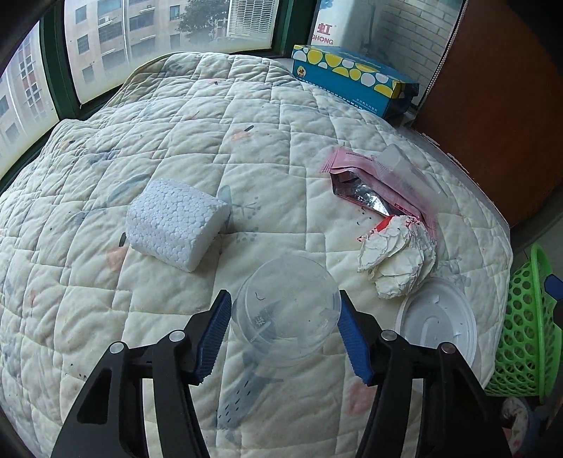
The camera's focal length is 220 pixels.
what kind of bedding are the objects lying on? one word quilt
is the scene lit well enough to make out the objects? yes, soft daylight
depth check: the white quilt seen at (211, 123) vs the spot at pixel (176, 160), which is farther The white quilt seen at (211, 123).
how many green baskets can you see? just one
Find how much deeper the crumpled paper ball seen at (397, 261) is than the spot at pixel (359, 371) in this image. 2.1 in.
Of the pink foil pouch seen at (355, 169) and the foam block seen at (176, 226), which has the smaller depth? The foam block.
